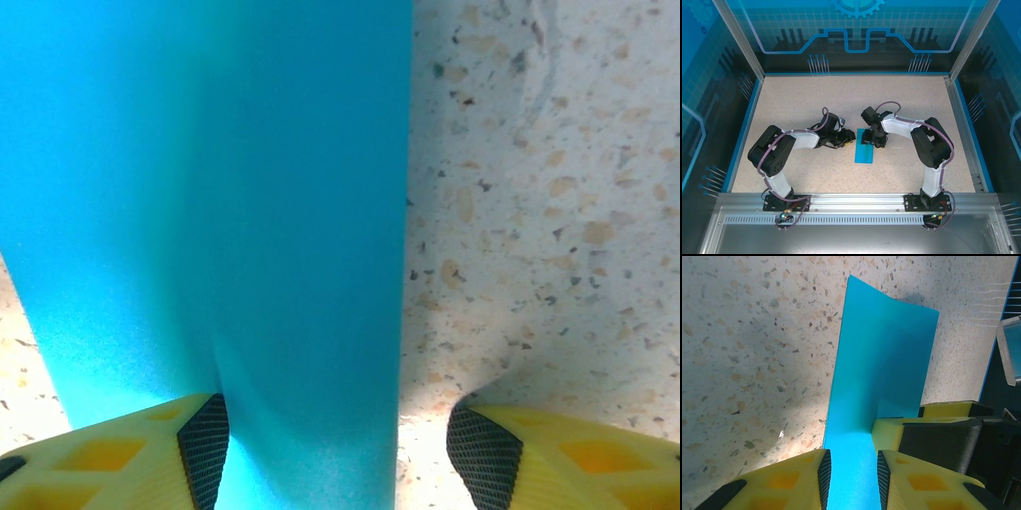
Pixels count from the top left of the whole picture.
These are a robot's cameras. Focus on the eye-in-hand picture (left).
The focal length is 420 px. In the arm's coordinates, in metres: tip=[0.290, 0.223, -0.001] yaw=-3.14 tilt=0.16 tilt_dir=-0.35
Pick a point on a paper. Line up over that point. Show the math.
Paper: pixel (234, 212)
Going straight down, the gripper lands at: (347, 414)
Offset right in the image ~ -0.021 m
Offset up in the image ~ 0.046 m
Image right, in the arm's axes = (cos(yaw), sin(yaw)) = (cos(-3.14), sin(-3.14)) = (-1.000, -0.002)
Image up, in the arm's axes = (-sin(yaw), cos(yaw)) = (0.002, -1.000)
Move = offset right * image right + offset up * image up = -0.021 * (-1.000, -0.002) + 0.046 * (0.002, -1.000) = (0.021, -0.046) m
New position = tip + move = (0.290, 0.223) + (0.021, -0.046) = (0.311, 0.177) m
Length of the move = sqrt(0.021**2 + (-0.046)**2) = 0.051 m
Lined up to begin with (within 0.02 m)? 0.051 >= 0.02, so no
